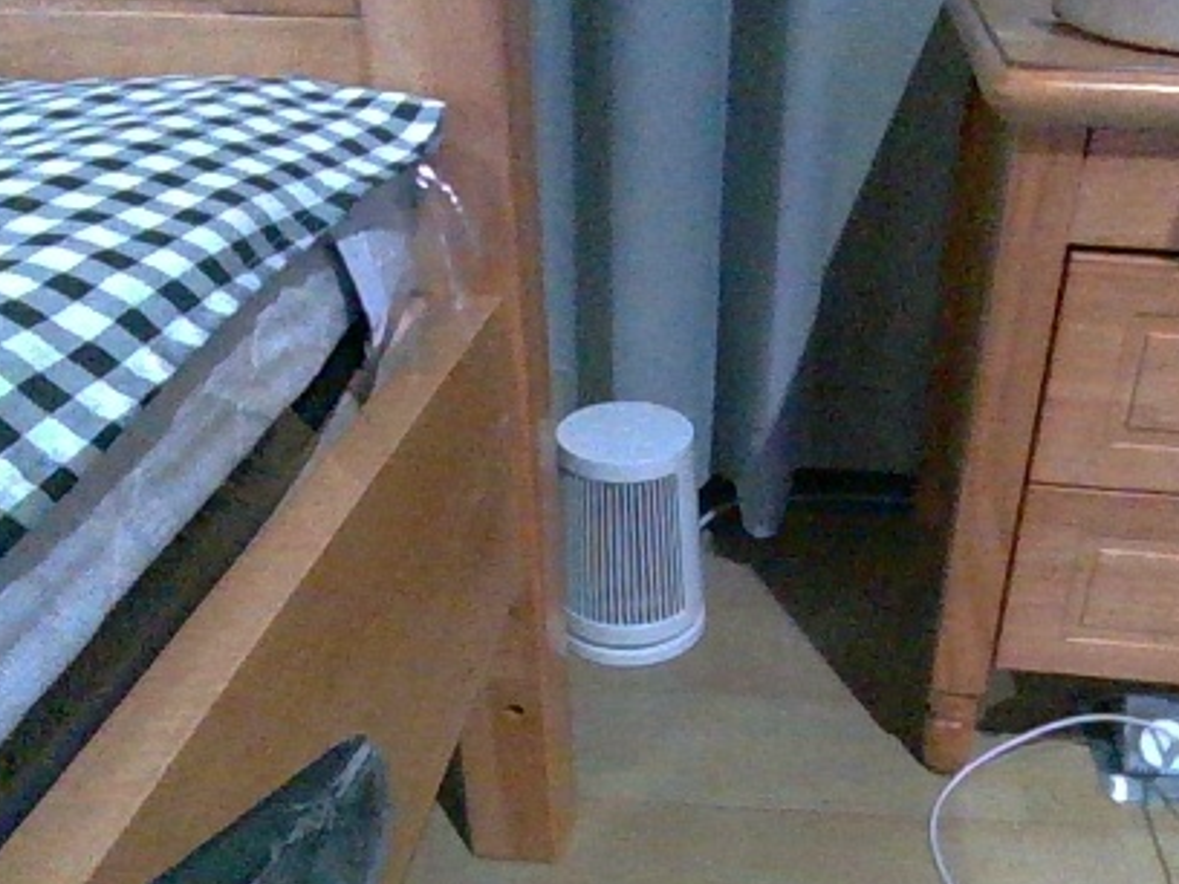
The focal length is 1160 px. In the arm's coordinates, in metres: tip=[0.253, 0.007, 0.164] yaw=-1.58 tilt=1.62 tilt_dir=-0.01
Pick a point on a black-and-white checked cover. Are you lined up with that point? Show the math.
Black-and-white checked cover: at (30, 244)
Where the gripper would land if lowered vertically: below the image
Error right in the image ≈ -0.192 m
Error up in the image ≈ 0.219 m
Image right, in the arm's axes = (cos(yaw), sin(yaw)) = (cos(-1.58), sin(-1.58)) = (-0.009, -1.000)
Image up, in the arm's axes = (-sin(yaw), cos(yaw)) = (1.000, -0.009)
Move = error right × image right + error up × image up = -0.192 × (-0.009, -1.000) + 0.219 × (1.000, -0.009) = (0.221, 0.190) m
Target = tip + move = (0.253, 0.007) + (0.221, 0.190) = (0.474, 0.197) m
Distance to move = √(0.221² + 0.190²) = 0.291 m
Lined up (within 0.02 m)? 0.291 ≥ 0.02, so no
